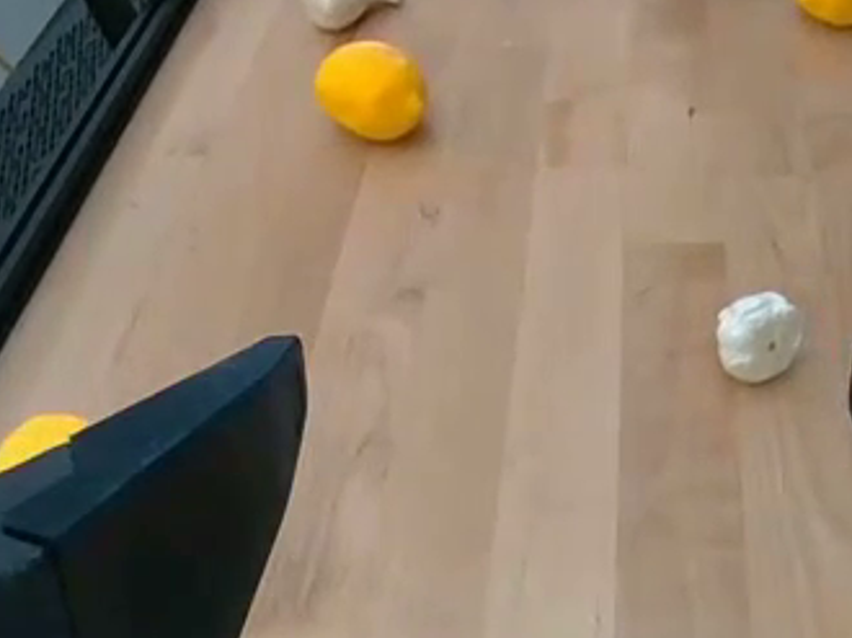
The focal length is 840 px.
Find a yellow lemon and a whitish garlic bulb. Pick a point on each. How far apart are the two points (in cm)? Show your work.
Yellow lemon: pixel (373, 89), depth ≈ 43.8 cm
Whitish garlic bulb: pixel (762, 324), depth ≈ 33.3 cm
Gap across the image ≈ 20.6 cm
Depth gap = 43.8 - 33.3 = 10.5 cm
Straight-line distance = √(gap across the image² + depth gap²) = √(20.6² + 10.5²) = 23.1 cm
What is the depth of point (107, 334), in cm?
40.4
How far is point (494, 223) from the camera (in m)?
0.42
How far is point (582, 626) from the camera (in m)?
0.30
